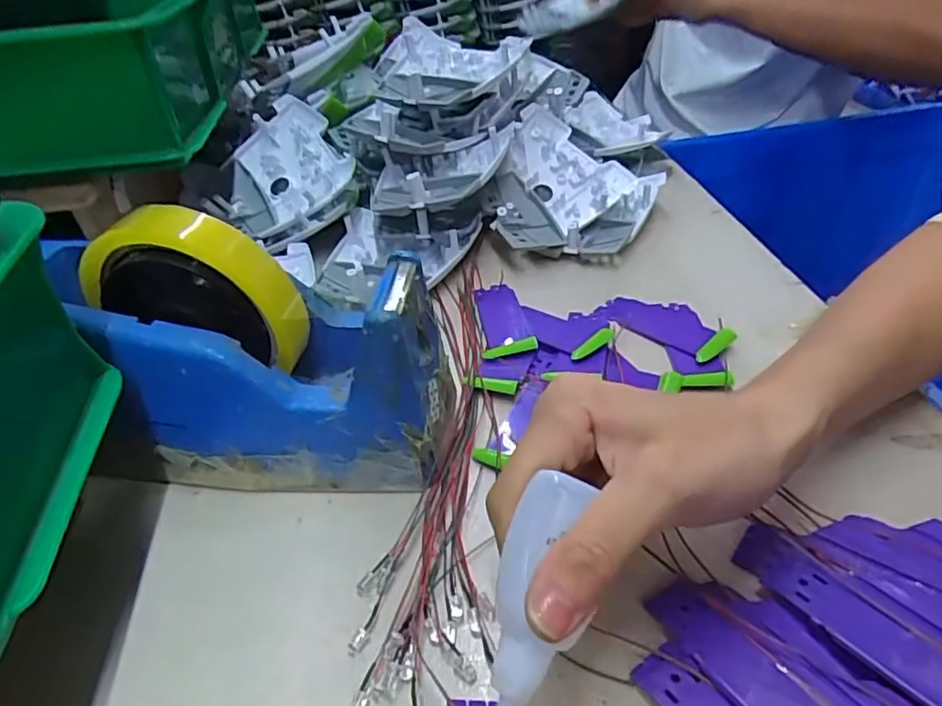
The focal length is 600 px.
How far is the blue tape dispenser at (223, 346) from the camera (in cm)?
27.7
